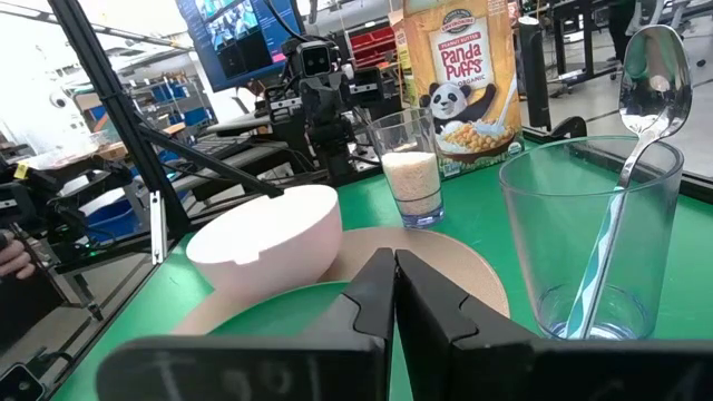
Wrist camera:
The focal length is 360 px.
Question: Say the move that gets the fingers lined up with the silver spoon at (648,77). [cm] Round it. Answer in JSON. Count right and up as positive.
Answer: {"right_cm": 13, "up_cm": 5}

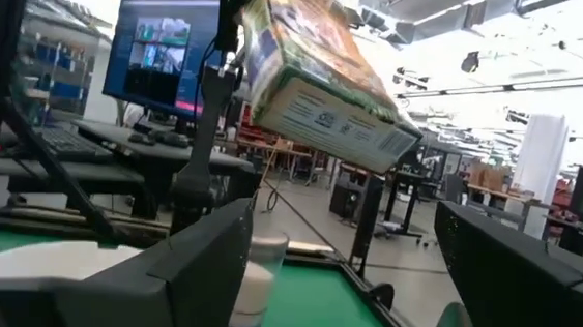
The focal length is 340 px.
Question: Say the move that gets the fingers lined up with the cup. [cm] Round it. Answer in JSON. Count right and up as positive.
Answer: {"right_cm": -9, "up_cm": -25}

